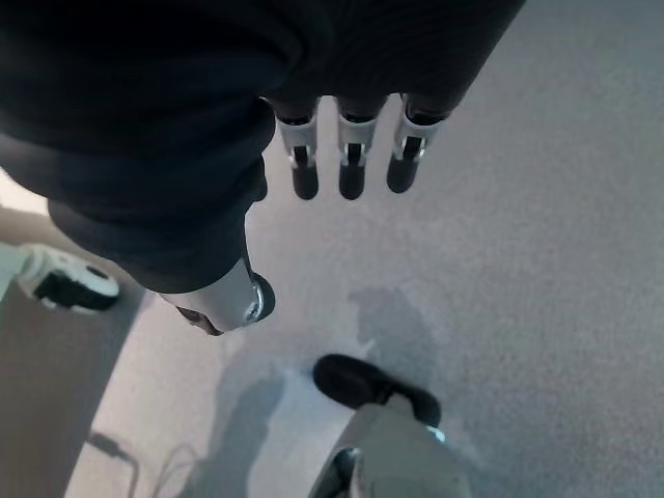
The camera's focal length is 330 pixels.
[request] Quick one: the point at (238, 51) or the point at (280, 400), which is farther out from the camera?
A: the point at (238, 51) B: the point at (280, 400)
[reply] B: the point at (280, 400)
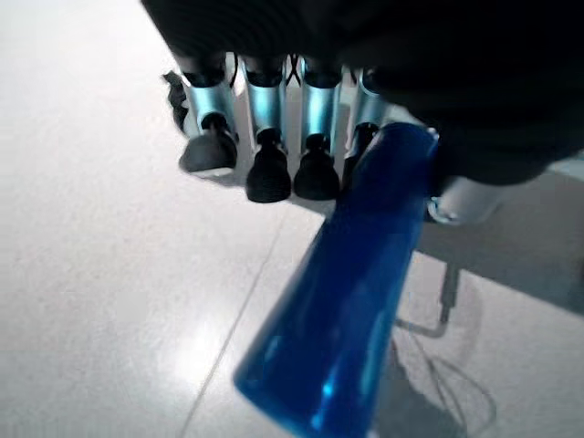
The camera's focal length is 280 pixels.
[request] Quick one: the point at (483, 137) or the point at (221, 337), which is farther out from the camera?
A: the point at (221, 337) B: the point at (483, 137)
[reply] A: the point at (221, 337)
